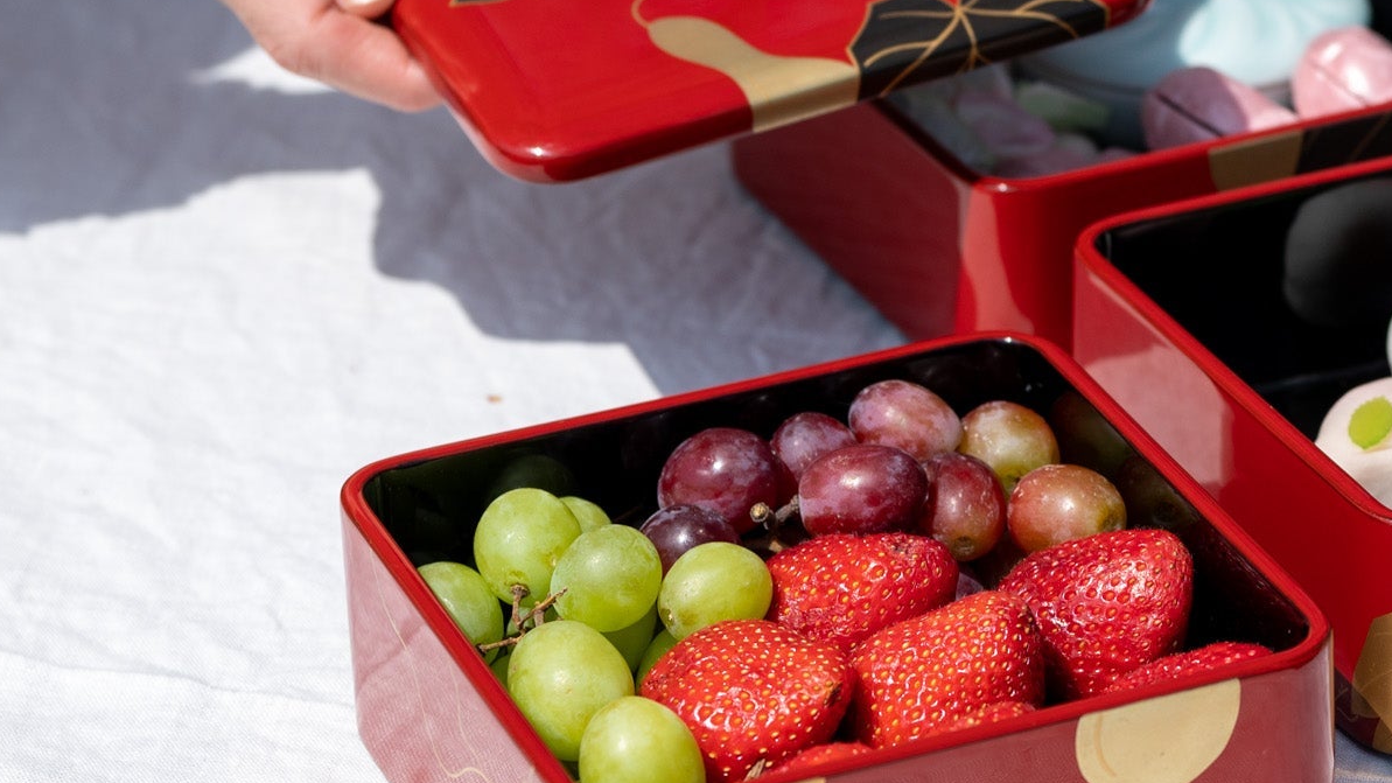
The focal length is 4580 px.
Tell me which of the green grape @ (564,682) and the wagashi sweet @ (1210,21) sits nearer to the lens.

In the depth comparison of the green grape @ (564,682) and the wagashi sweet @ (1210,21), the closer one is the green grape.

How far back from the lens is the strawberry @ (750,693) (millimetres)?

From the lens, the strawberry @ (750,693) is about 778 millimeters away.

Estimate the distance between the camera and the point at (837,494). Give it in millimetres.

From where the picture was taken, the point at (837,494) is about 834 millimeters away.

What's the camera's distance to the point at (983,8) (millimetres)?

Along the camera's viewing axis, the point at (983,8) is 922 millimeters out.

Give me the range from the camera to the point at (301,780). Give it in millimetres.

The range from the camera to the point at (301,780) is 848 millimeters.

If I'm looking through this camera, how far away is the point at (1375,201) (millimetres)?

The distance from the camera to the point at (1375,201) is 932 millimeters.

